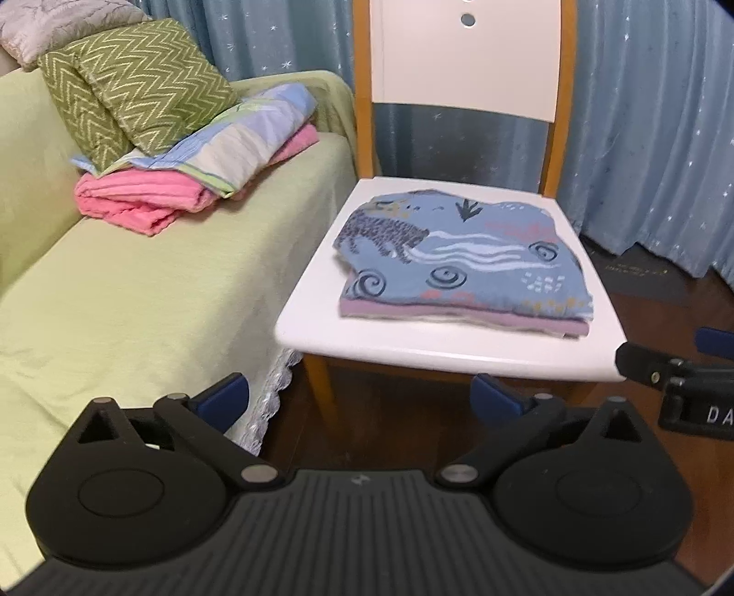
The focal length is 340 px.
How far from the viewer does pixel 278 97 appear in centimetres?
71.7

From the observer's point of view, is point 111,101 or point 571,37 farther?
point 111,101

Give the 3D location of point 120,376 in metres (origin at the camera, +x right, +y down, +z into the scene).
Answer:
(-0.291, 0.098, 0.329)

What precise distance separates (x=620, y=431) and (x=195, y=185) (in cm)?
59.0

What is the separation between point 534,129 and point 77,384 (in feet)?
4.108

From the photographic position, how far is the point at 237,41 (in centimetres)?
83.8

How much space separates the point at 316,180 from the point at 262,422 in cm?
49.7

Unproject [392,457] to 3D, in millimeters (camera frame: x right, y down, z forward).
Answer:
(64, 340, 659)

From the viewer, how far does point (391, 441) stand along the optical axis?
0.686 m

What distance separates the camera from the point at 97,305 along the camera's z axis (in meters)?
0.402

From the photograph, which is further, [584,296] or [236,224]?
[236,224]

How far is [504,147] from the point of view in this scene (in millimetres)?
949

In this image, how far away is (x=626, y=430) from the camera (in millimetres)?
67

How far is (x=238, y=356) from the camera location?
480mm

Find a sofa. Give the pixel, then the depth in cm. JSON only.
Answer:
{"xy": [138, 294], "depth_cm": 42.6}

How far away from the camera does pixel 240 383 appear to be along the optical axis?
12.7cm

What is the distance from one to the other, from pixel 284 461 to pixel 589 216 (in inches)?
48.40

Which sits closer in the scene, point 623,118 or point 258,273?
point 258,273
